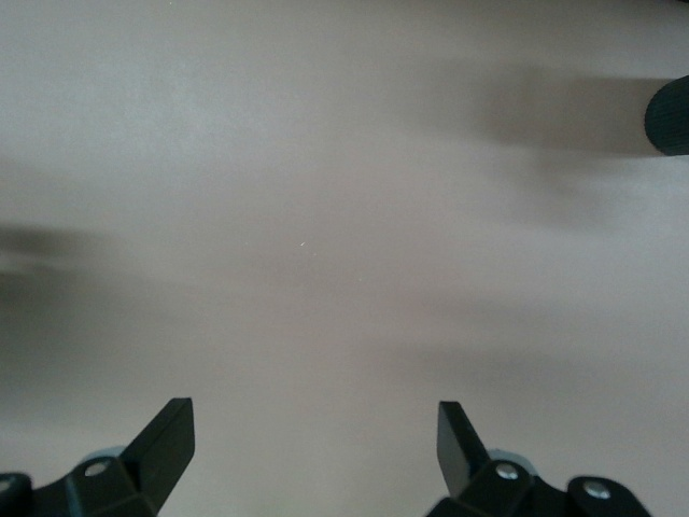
real distance point (39, 304) to point (351, 218): 453 mm
range to point (612, 362): 590 mm
point (351, 218) camera depth: 558 mm
point (39, 304) depth estimate: 578 mm
point (615, 447) camera range: 611 mm
depth at point (33, 430): 610 mm
